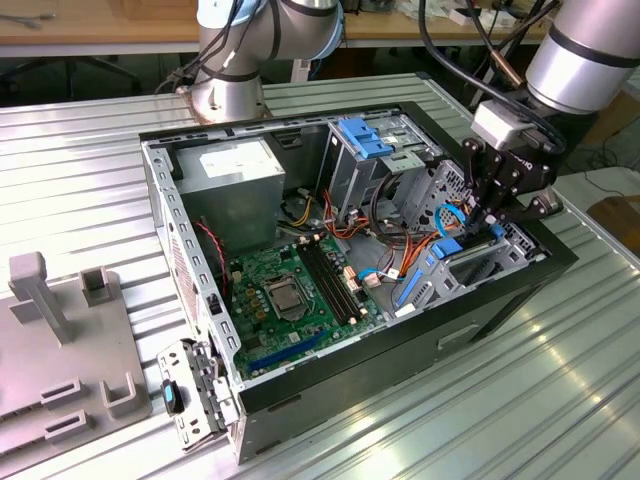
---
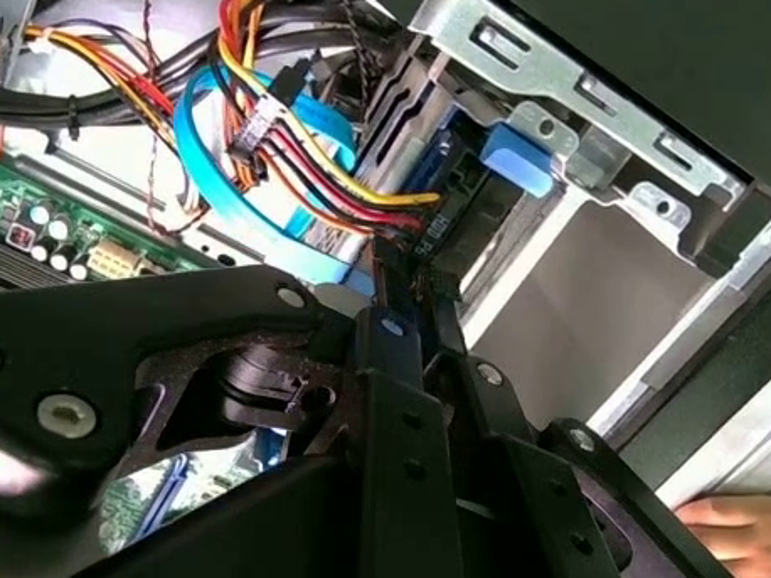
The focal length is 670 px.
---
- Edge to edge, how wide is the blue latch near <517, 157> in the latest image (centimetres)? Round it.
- about 1 centimetre
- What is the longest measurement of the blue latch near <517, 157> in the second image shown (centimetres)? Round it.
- about 2 centimetres
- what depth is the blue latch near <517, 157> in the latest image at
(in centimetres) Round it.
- about 15 centimetres
